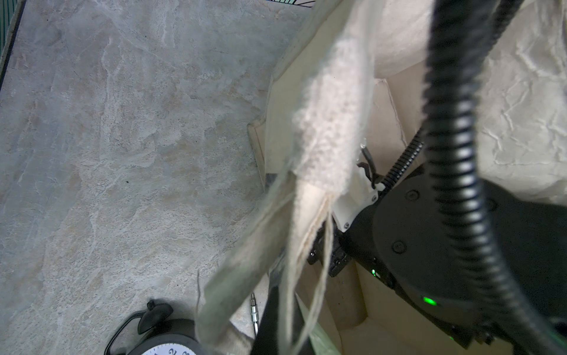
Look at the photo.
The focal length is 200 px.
Q: whats closer to the camera the point at 194,29 or the point at 180,343
A: the point at 180,343
Q: depth from camera for the point at 205,155
Roughly is fine.
A: 12in
Q: What is the distance between the camera and the point at 293,16? Roughly is fine.
A: 17in
Q: What's the camera depth reading for the point at 156,324? Roughly is fine.
A: 9in
